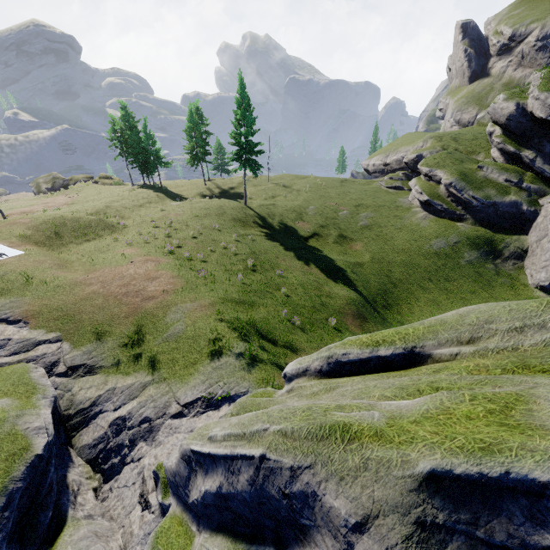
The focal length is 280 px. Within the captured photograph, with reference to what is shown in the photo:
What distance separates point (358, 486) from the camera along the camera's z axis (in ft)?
8.85

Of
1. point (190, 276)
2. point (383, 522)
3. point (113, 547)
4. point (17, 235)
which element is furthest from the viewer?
point (17, 235)

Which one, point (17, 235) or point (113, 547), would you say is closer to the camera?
point (113, 547)

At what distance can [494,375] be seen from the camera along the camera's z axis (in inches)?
126

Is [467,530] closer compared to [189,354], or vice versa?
[467,530]

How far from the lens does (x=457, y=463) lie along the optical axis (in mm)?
2189

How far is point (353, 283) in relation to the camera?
2661cm

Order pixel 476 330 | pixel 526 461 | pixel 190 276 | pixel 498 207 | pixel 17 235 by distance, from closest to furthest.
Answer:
pixel 526 461 < pixel 476 330 < pixel 190 276 < pixel 17 235 < pixel 498 207

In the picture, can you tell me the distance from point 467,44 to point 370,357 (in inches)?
3133

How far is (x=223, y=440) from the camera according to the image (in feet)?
15.3

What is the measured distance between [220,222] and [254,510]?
104 ft

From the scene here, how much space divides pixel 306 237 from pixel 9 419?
29.6 metres

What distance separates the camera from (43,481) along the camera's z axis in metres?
8.21

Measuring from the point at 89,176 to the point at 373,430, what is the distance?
7382 centimetres

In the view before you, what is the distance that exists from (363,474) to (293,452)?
971mm

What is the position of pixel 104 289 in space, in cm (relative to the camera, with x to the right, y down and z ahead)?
(-1122, 93, 1809)

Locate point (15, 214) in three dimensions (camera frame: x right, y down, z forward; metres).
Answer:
(-35.63, -8.30, 37.69)

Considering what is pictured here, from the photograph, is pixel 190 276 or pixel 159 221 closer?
pixel 190 276

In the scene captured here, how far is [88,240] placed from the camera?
26.9m

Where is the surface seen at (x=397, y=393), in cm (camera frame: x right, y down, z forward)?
(161, 155, 361)

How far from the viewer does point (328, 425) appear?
3209mm

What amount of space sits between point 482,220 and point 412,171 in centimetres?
1826

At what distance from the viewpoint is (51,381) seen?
13.2m
